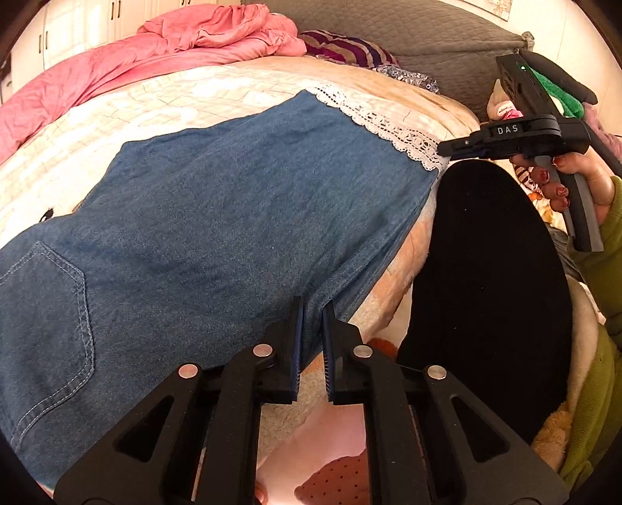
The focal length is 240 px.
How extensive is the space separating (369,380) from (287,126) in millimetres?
199

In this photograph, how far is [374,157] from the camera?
0.20 meters

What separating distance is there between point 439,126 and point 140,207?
0.48 meters

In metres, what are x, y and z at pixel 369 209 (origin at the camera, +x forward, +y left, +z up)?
(0.161, -0.041, 0.027)

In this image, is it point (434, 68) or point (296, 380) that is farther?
point (434, 68)

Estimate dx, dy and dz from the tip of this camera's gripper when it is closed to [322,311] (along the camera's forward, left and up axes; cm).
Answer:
(-2.7, -0.6, 0.6)

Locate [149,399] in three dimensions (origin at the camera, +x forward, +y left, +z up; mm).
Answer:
(47, 46, -44)

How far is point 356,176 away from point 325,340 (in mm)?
136

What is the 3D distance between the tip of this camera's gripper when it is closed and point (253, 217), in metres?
0.06

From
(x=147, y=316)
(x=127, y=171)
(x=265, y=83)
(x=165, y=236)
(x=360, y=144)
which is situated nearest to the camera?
(x=147, y=316)

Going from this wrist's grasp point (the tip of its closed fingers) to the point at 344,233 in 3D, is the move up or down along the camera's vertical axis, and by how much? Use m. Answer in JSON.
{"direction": "up", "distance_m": 0.043}

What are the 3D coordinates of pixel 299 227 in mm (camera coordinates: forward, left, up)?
(139, 7, 12)

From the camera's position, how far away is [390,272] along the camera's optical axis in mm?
161

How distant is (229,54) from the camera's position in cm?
61.8

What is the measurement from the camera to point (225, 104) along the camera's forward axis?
11.92 inches

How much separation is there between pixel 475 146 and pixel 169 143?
0.30m

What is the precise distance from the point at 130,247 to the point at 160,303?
1.46 inches

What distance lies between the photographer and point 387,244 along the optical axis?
0.15 meters

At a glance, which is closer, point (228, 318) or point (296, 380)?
point (296, 380)

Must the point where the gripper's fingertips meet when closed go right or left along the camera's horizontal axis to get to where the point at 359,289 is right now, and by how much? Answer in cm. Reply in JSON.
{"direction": "right", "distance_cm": 2.7}

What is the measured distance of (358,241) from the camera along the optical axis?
5.66 inches

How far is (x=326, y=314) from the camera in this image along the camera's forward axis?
0.10m

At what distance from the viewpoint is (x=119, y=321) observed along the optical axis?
0.08 m

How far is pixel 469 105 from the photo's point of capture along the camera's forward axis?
84.1cm

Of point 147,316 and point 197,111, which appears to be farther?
point 197,111

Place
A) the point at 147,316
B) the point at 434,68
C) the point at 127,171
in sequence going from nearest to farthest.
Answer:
1. the point at 147,316
2. the point at 127,171
3. the point at 434,68

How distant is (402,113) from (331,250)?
1.257 feet
